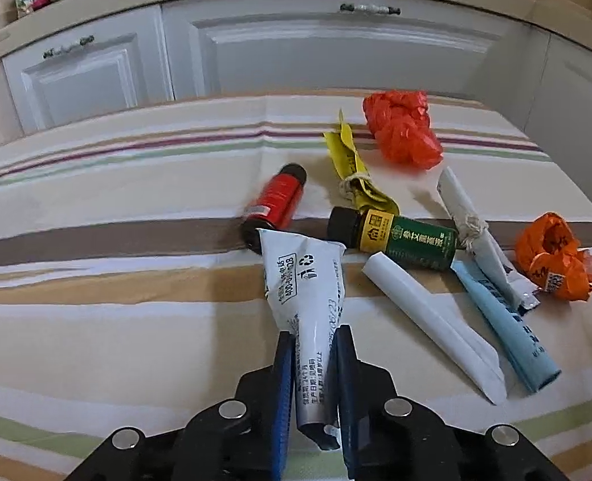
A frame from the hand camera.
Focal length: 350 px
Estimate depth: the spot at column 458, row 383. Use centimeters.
Close to 13.4 centimeters.

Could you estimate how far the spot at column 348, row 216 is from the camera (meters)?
0.187 meters or so.

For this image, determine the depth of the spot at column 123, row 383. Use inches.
The camera is 5.3 inches from the spot at column 123, row 383.

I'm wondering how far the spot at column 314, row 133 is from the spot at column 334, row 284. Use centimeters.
I'd say 20.4 centimeters.

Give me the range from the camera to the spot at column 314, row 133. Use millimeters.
It's 302 millimeters away.

